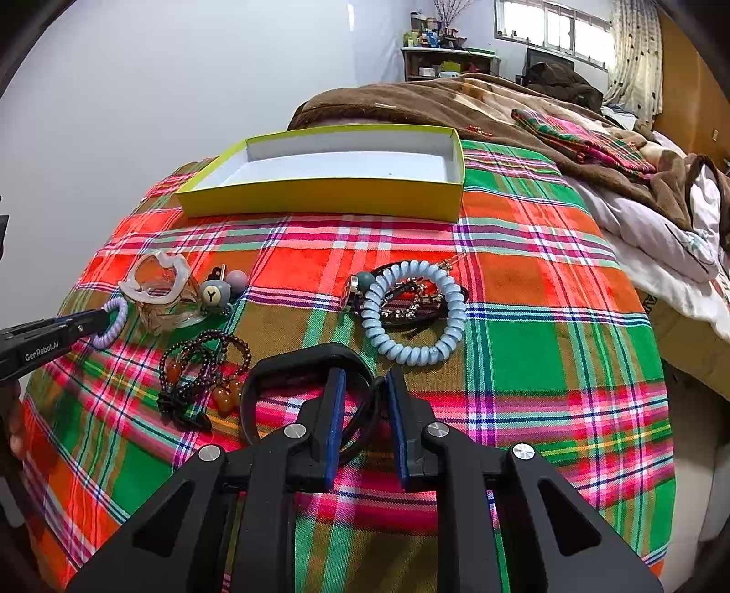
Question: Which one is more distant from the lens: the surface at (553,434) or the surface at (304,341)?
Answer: the surface at (304,341)

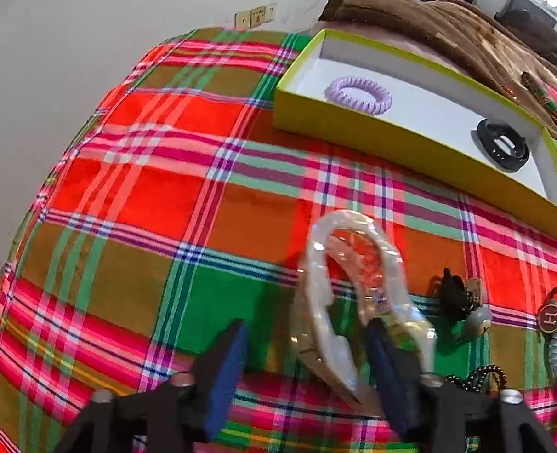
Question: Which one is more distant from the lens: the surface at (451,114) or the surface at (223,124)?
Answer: the surface at (451,114)

